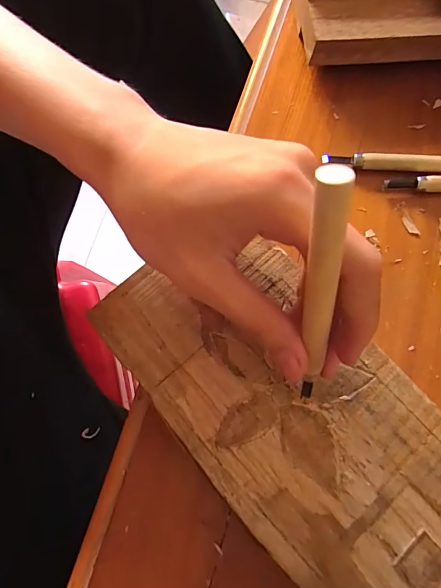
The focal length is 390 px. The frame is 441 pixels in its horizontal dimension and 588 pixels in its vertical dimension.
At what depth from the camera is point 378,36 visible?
265mm

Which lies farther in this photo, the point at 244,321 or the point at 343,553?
the point at 343,553

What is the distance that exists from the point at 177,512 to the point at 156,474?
24 mm

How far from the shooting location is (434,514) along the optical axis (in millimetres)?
207

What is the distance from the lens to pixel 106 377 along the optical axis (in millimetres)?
458

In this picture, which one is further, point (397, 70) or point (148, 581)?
point (397, 70)

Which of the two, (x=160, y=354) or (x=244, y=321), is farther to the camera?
(x=160, y=354)

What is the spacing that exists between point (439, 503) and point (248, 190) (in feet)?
0.618

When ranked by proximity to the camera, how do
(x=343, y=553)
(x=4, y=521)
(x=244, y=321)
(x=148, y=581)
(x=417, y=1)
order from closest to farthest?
(x=244, y=321)
(x=343, y=553)
(x=148, y=581)
(x=417, y=1)
(x=4, y=521)

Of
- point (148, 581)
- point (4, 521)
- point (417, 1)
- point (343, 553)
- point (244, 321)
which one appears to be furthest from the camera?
point (4, 521)

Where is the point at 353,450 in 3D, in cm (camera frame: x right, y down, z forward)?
(6.9, 8.1, 21.2)

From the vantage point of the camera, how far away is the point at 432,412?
215 millimetres

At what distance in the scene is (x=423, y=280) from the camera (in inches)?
10.56

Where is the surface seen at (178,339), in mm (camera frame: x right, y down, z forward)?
(-24, 24, 220)

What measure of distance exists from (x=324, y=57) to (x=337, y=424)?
0.259 m

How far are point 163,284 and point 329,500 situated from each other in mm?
142

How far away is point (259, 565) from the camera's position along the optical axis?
9.31 inches

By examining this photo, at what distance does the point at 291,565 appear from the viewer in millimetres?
201

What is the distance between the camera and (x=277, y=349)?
16.8 centimetres

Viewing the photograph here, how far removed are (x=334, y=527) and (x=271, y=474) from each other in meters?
0.038

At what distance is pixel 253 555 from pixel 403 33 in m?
0.360

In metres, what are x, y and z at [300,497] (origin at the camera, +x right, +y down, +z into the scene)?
(0.040, 0.101, 0.207)

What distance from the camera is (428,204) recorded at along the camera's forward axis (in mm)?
277
